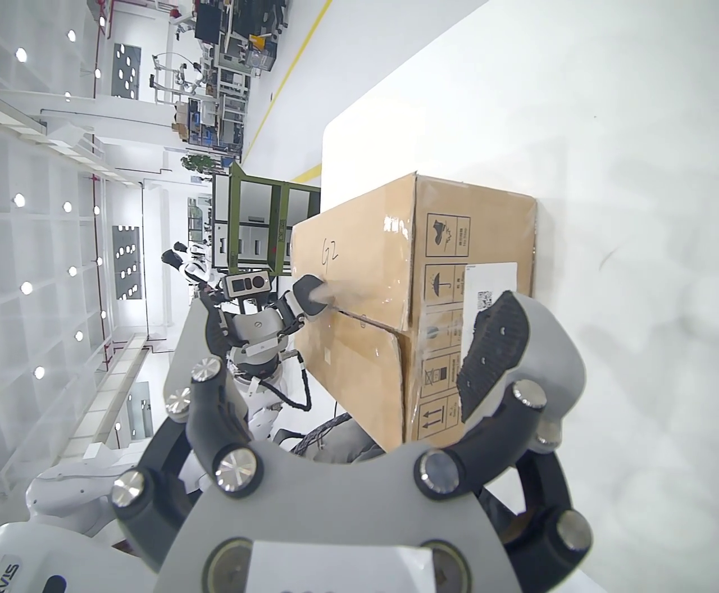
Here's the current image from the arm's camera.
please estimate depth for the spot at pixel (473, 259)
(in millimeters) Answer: 220 millimeters
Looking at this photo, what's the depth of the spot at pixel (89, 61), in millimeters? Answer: 4627 millimeters
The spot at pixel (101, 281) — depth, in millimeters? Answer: 5520 millimeters
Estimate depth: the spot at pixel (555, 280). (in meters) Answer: 0.250 meters
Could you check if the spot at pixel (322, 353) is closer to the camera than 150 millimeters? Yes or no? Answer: no
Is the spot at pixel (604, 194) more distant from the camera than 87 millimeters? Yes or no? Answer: yes
